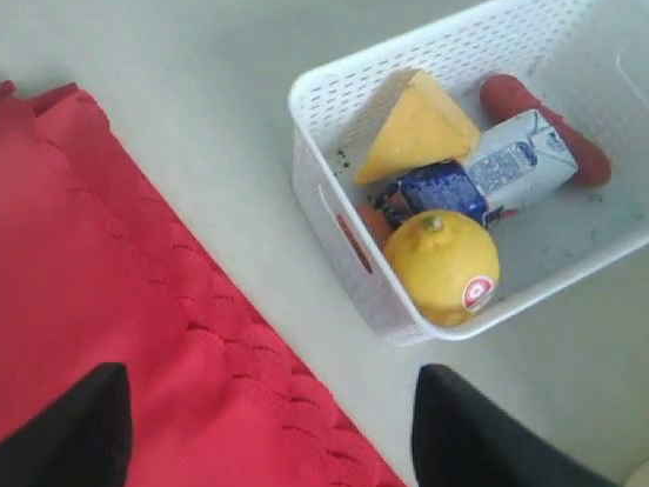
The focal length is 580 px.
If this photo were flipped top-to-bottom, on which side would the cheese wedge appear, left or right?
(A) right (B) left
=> A
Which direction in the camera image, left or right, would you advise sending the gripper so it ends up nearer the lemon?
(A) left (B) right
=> B
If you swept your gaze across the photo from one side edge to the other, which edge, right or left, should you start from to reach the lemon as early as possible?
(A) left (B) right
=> B
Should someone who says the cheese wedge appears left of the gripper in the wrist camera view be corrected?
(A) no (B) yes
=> B
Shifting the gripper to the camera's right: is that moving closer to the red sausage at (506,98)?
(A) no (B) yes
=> B
